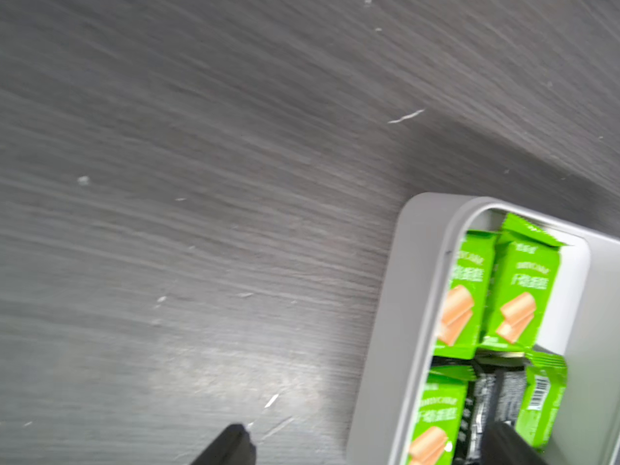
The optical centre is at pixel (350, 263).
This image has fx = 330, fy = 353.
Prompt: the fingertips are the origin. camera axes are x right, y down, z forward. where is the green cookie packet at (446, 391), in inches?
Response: (2.1, 0.9, 3.8)

